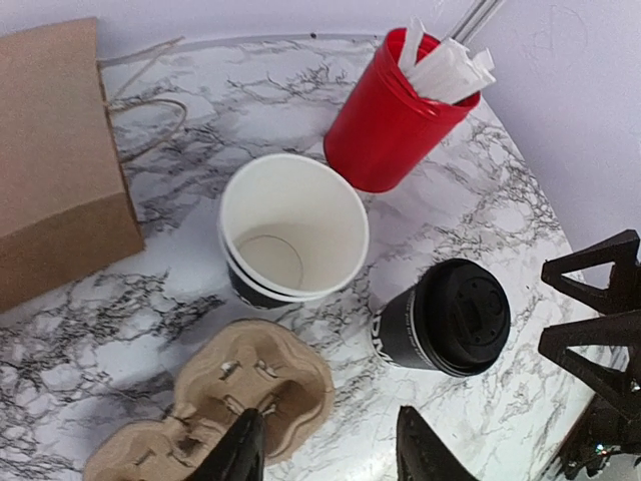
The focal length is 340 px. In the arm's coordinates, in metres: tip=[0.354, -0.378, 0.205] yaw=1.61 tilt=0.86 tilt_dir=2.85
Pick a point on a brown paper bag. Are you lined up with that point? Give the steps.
Brown paper bag: pixel (67, 215)
Where the gripper would land if it went straight down: (248, 390)
Offset right in the picture ~ -0.132 m
Offset up in the picture ~ 0.093 m
Picture right, in the arm's axes = (cos(yaw), sin(yaw)) = (cos(1.61), sin(1.61)) = (-0.039, 0.999)
Picture up, in the arm's axes = (-sin(yaw), cos(yaw)) = (-0.999, -0.039)
Move = offset right * picture right + offset up * picture up = -0.132 * (-0.039, 0.999) + 0.093 * (-0.999, -0.039) = (-0.088, -0.135) m
Goal = tip + move = (0.354, -0.378) + (-0.088, -0.135) = (0.266, -0.513) m
Length of the move = sqrt((-0.088)**2 + (-0.135)**2) = 0.161 m
Lined up (within 0.02 m)? 0.161 >= 0.02, so no
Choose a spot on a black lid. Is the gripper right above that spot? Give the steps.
Black lid: pixel (464, 306)
Where the gripper would land if it went straight down: (248, 390)
Offset right in the picture ~ 0.129 m
Offset up in the picture ~ 0.056 m
Picture right, in the arm's axes = (cos(yaw), sin(yaw)) = (cos(1.61), sin(1.61)) = (-0.039, 0.999)
Picture up, in the arm's axes = (-sin(yaw), cos(yaw)) = (-0.999, -0.039)
Move = offset right * picture right + offset up * picture up = 0.129 * (-0.039, 0.999) + 0.056 * (-0.999, -0.039) = (-0.061, 0.127) m
Goal = tip + move = (0.354, -0.378) + (-0.061, 0.127) = (0.293, -0.251) m
Length of the move = sqrt((-0.061)**2 + 0.127**2) = 0.141 m
Lined up (within 0.02 m)? 0.141 >= 0.02, so no
